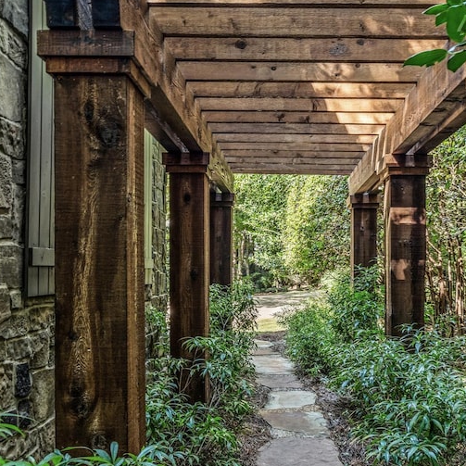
Judging by the image, how wide do you think the dark wood column near x=98, y=261 is (metres)? About 0.30 m
